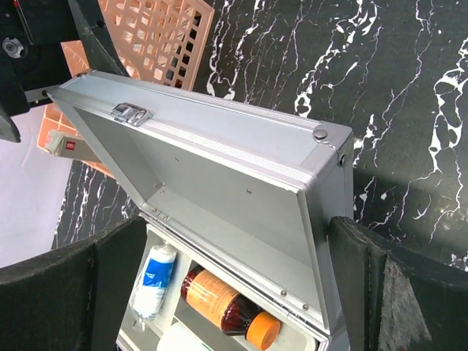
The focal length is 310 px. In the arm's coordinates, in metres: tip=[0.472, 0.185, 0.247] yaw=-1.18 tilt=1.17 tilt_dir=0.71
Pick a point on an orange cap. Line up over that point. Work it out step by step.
Orange cap: at (264, 328)
Where the gripper would land: (369, 232)
Error right in the image ≈ -0.064 m
Error up in the image ≈ -0.082 m
Image right, in the arm's axes = (cos(yaw), sin(yaw)) = (cos(-1.18), sin(-1.18)) = (0.381, -0.925)
Image up, in the arm's axes = (-sin(yaw), cos(yaw)) = (0.925, 0.381)
Move = error right × image right + error up × image up = -0.064 × (0.381, -0.925) + (-0.082) × (0.925, 0.381) = (-0.100, 0.028) m
New position = tip + move = (0.472, 0.185) + (-0.100, 0.028) = (0.372, 0.213) m
Distance to move = √((-0.100)² + 0.028²) = 0.104 m
Already lined up (within 0.02 m)? 0.104 ≥ 0.02, so no
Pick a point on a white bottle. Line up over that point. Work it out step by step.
White bottle: at (152, 283)
Where the gripper would land: (369, 232)
Error right in the image ≈ -0.217 m
Error up in the image ≈ -0.055 m
Image right, in the arm's axes = (cos(yaw), sin(yaw)) = (cos(-1.18), sin(-1.18)) = (0.381, -0.925)
Image up, in the arm's axes = (-sin(yaw), cos(yaw)) = (0.925, 0.381)
Move = error right × image right + error up × image up = -0.217 × (0.381, -0.925) + (-0.055) × (0.925, 0.381) = (-0.134, 0.180) m
New position = tip + move = (0.472, 0.185) + (-0.134, 0.180) = (0.338, 0.365) m
Distance to move = √((-0.134)² + 0.180²) = 0.224 m
Already lined up (within 0.02 m)? 0.224 ≥ 0.02, so no
